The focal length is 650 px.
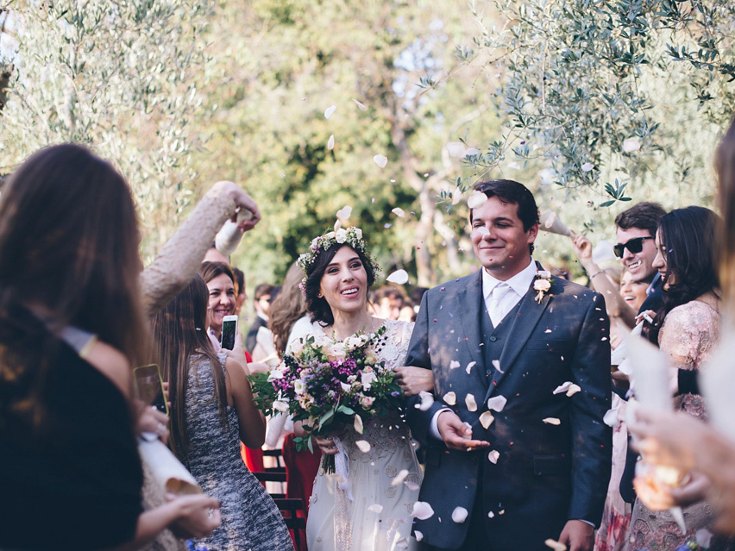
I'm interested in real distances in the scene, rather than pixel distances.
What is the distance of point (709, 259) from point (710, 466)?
8.32ft

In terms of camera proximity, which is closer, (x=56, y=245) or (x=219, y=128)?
(x=56, y=245)

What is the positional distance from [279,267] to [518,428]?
15956mm

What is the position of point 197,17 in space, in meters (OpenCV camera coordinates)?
(-1.79, -2.72, 6.78)

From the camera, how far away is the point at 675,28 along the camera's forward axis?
4.45 m

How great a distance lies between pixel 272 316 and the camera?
20.7 feet

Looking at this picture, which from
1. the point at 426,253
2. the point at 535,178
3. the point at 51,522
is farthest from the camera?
the point at 426,253

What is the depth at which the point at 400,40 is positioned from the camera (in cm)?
1769

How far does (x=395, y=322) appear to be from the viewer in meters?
4.83

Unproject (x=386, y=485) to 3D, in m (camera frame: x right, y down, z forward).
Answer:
(0.11, 1.30, 4.00)

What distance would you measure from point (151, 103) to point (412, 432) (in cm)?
424

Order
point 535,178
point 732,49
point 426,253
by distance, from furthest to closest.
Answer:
point 426,253 > point 535,178 > point 732,49

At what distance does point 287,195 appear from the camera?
19.1m

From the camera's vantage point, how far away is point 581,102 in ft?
15.4

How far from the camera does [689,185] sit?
10.1 m

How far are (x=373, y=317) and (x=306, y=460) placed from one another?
1.18 metres

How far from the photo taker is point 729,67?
4312mm

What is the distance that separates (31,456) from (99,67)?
15.7 feet

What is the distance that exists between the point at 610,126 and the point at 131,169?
425 centimetres

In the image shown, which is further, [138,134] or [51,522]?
[138,134]

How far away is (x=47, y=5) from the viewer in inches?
213

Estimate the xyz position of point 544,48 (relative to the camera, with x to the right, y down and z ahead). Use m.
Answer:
(1.26, -1.61, 4.64)

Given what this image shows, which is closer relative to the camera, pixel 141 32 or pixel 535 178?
pixel 141 32
